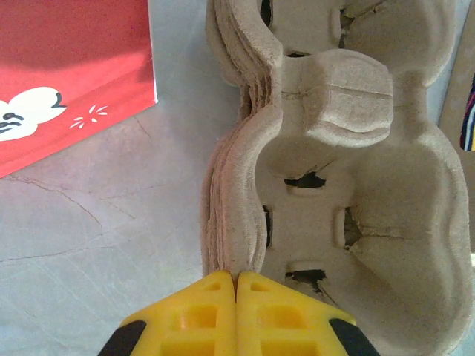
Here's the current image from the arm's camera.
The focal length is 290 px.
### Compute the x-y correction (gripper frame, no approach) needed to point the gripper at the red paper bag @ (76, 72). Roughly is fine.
left: 5cm and up: 6cm

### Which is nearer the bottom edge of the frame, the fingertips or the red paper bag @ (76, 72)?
the fingertips

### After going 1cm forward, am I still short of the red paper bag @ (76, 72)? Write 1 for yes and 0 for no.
1

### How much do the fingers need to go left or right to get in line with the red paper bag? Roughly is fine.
left: 5cm

